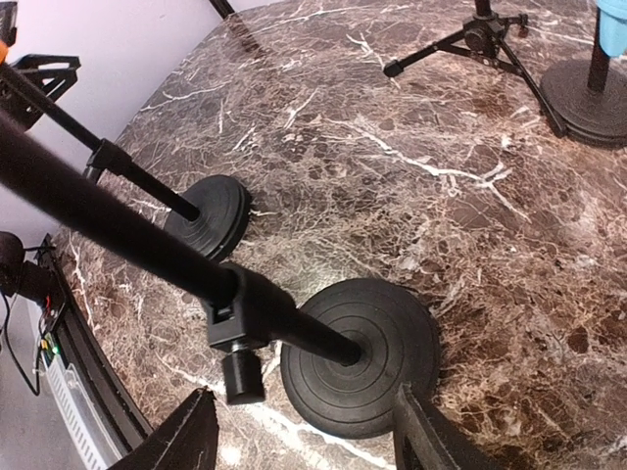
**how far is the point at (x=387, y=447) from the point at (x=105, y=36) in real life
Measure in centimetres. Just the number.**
86.1

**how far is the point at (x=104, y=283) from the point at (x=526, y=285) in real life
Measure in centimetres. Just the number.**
47.6

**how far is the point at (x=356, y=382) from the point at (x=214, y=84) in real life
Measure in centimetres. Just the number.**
51.8

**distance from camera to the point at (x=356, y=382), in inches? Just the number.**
7.8

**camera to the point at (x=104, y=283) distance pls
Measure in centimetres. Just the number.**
40.3

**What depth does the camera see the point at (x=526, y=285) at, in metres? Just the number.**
0.189

